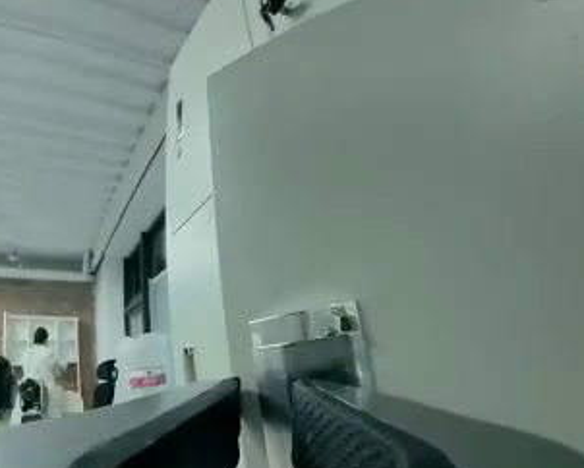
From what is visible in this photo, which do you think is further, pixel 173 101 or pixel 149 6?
pixel 149 6

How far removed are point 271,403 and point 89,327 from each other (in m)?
4.926

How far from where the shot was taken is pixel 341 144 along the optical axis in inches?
4.59

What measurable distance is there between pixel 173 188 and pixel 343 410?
1.558ft

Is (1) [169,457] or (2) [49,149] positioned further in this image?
(2) [49,149]

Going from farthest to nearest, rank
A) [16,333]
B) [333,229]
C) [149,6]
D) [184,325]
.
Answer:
[16,333] > [149,6] > [184,325] > [333,229]

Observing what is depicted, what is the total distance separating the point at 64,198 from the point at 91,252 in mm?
1707

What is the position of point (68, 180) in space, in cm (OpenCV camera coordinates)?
(-217.9, -54.0, 239.8)

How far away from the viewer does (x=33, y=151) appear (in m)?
1.899

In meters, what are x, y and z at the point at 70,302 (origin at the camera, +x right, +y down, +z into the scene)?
(-3.357, 1.039, 3.687)

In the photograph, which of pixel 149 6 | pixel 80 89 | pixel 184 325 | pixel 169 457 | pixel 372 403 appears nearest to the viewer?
pixel 169 457

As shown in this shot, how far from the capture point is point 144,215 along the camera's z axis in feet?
9.564

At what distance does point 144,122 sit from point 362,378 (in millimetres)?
2471

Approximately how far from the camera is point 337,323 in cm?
10.5

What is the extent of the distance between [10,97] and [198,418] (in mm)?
2482

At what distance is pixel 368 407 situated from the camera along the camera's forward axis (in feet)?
0.265

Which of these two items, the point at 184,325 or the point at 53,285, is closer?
the point at 184,325

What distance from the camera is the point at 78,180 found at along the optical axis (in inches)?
95.95

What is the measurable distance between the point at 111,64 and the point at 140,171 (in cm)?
95.4

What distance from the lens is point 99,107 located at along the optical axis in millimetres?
1777

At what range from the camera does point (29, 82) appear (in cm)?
135.7

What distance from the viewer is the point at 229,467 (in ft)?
0.294

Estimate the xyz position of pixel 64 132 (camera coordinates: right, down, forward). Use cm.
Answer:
(-176.8, -81.7, 185.9)
